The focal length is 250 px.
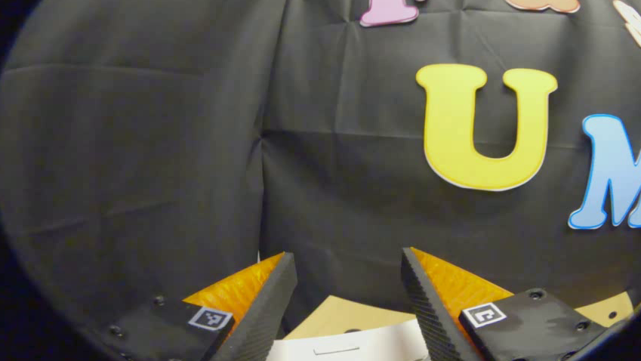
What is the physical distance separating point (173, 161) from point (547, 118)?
36.82 inches

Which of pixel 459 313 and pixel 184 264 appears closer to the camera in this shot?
pixel 459 313

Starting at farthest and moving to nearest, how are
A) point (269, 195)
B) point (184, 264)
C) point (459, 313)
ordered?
point (269, 195)
point (184, 264)
point (459, 313)

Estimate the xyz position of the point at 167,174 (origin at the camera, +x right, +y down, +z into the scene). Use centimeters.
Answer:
(-41.8, -0.4, 56.3)

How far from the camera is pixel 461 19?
0.42 meters

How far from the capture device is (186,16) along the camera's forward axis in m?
0.47

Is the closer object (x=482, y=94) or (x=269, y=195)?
(x=482, y=94)

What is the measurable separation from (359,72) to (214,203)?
61.4 cm

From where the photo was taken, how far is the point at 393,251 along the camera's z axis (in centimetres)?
59.1

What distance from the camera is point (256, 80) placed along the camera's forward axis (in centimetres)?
73.1

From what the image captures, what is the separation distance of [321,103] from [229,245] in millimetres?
596

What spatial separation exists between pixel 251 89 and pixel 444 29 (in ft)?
2.08

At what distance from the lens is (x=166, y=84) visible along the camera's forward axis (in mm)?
506

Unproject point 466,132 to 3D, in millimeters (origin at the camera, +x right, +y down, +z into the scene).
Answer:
(321, -112, 453)

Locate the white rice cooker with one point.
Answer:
[343, 353]

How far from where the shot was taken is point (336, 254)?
2.265 ft

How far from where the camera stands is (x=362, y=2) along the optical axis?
1.886ft

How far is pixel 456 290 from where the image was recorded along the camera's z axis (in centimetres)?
9.5
